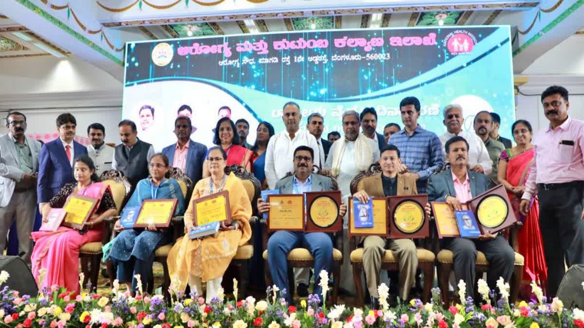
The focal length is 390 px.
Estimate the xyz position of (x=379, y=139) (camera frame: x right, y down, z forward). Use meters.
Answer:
(1.02, -0.29, 4.53)

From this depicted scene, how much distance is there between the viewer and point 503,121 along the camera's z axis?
6.01 m

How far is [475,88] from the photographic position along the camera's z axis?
6.15 meters

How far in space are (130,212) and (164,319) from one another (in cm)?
207

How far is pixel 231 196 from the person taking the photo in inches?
126

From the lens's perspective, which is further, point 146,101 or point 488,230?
point 146,101

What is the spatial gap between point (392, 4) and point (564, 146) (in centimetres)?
384

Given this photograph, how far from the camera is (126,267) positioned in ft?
9.93

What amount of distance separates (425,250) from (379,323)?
5.18ft

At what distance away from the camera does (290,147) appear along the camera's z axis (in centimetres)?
393

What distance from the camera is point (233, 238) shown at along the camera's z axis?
2994 millimetres

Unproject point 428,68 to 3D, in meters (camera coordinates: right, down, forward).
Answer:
(2.20, -1.53, 6.22)

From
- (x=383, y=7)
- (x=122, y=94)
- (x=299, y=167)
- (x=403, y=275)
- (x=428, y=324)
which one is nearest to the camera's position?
(x=428, y=324)

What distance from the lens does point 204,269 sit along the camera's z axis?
113 inches

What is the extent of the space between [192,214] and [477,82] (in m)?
5.08

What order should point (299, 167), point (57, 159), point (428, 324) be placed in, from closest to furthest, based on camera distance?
point (428, 324) < point (299, 167) < point (57, 159)

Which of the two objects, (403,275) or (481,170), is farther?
(481,170)

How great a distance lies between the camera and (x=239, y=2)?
607 centimetres

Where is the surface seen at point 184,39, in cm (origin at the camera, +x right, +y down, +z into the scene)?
(-183, -213, 661)

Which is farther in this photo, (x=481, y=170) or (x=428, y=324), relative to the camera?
(x=481, y=170)

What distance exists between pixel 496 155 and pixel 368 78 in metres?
2.71

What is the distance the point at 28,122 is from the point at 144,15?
5.90m

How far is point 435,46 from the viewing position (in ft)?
20.4
